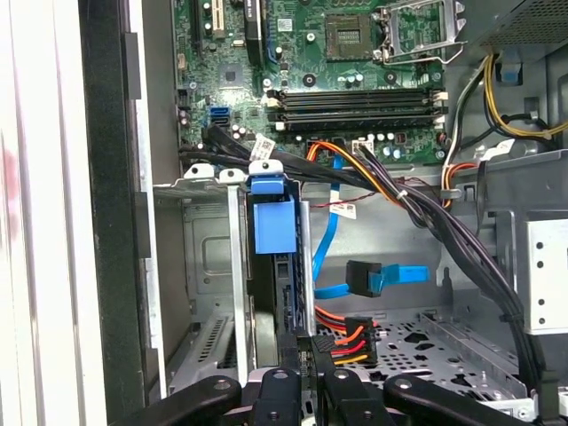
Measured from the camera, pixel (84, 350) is 13 in away.
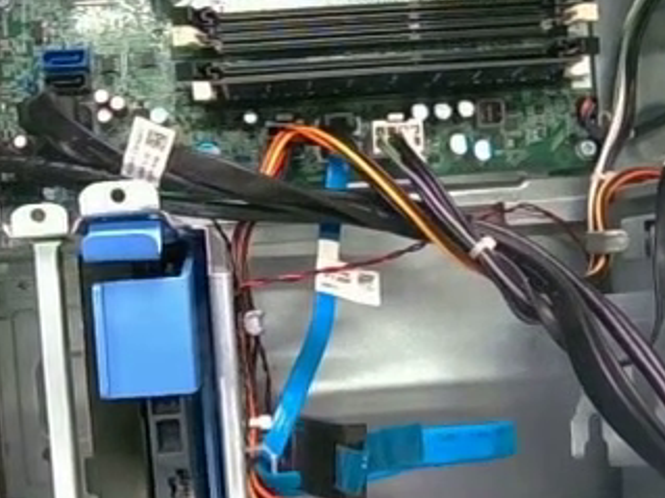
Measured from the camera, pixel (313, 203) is 11 in away.
